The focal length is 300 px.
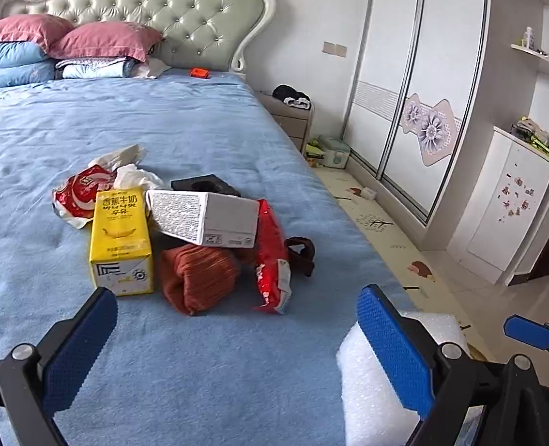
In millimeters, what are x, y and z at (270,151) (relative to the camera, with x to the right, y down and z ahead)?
(-7, -151, 618)

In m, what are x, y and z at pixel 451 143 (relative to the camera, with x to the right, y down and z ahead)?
(0.908, -0.379, 1.279)

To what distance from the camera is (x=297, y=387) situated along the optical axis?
0.587ft

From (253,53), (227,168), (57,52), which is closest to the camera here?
(227,168)

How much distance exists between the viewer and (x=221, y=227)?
0.21 meters

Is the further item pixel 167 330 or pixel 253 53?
pixel 253 53

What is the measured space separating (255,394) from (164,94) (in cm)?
107.9

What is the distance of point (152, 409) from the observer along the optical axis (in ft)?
0.46

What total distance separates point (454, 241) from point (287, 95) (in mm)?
1401

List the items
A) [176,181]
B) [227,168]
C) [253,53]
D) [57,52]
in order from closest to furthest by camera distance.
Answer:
[176,181]
[227,168]
[57,52]
[253,53]

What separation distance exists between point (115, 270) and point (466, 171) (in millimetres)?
1551

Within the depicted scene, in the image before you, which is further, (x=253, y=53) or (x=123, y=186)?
(x=253, y=53)

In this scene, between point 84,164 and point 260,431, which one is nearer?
point 260,431

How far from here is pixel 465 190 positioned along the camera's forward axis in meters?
1.32

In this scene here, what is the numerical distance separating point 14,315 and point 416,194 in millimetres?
1740

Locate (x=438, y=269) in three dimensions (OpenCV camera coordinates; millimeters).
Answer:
(838, 239, 1341)

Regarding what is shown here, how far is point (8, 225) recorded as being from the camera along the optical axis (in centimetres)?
23.5

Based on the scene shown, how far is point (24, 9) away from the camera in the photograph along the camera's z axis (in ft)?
3.78

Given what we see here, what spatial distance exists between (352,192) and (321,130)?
28.71 inches

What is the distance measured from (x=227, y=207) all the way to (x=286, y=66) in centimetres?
213.3

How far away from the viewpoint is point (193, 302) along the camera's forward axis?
0.21 meters

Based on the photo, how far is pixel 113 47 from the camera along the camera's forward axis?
3.996 feet

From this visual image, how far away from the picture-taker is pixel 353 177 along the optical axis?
6.977ft
